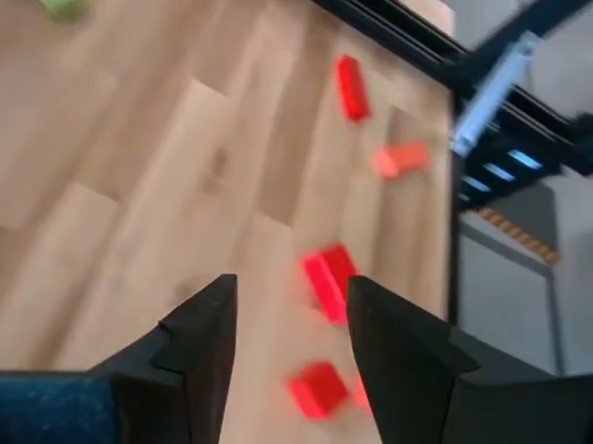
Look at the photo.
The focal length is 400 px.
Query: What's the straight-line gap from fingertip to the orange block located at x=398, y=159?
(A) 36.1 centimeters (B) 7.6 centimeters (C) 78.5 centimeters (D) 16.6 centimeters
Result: A
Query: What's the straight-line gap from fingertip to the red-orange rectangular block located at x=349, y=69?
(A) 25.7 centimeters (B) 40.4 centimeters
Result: B
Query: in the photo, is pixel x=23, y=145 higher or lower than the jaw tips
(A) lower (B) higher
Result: B
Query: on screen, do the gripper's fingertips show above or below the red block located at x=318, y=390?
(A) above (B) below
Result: A
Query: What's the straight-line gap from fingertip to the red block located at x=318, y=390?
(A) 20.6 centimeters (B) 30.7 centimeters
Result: A
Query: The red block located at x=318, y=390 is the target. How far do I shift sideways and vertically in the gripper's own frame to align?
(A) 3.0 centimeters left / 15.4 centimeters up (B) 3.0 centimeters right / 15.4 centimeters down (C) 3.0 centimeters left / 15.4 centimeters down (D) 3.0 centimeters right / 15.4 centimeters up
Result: B
